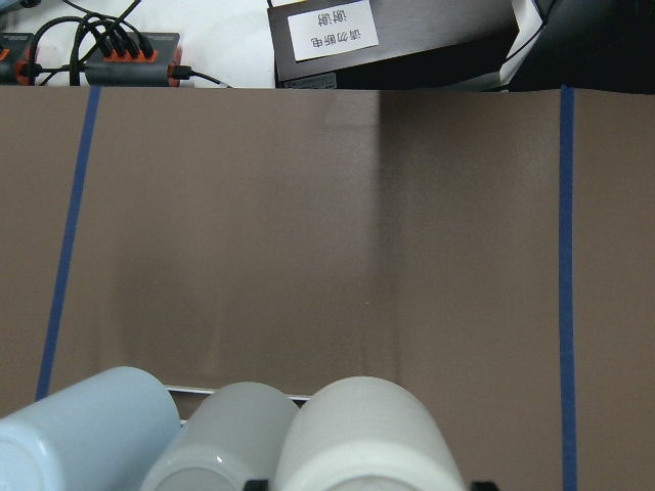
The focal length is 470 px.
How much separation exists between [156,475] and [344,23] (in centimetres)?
40.7

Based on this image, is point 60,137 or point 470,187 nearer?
point 470,187

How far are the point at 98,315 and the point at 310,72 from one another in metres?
0.283

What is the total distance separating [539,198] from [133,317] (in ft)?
1.100

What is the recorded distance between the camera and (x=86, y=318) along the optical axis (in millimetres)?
382

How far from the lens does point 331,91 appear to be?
400 mm

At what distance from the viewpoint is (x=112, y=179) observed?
0.402 m

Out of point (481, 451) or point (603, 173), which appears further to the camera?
point (603, 173)

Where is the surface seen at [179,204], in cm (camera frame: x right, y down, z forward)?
(-12.4, -3.3, 39.4)

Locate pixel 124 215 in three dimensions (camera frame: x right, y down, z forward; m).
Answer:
(-0.171, -0.024, 0.396)

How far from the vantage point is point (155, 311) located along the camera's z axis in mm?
378

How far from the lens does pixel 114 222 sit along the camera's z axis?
39.5cm

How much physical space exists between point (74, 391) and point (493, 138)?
1.115 ft

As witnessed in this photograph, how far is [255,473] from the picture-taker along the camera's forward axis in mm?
200

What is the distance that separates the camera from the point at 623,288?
35.4 centimetres

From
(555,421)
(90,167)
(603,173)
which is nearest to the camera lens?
(555,421)

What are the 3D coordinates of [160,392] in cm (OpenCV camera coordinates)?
(-9.8, 8.6, 27.5)

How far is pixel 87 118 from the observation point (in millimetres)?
414

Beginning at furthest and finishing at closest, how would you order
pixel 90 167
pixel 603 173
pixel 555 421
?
pixel 90 167 > pixel 603 173 > pixel 555 421

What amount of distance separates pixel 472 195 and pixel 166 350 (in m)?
0.270

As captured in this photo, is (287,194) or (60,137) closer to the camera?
(287,194)

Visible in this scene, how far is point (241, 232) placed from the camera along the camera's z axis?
1.263ft

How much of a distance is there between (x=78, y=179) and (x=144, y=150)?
0.062 m
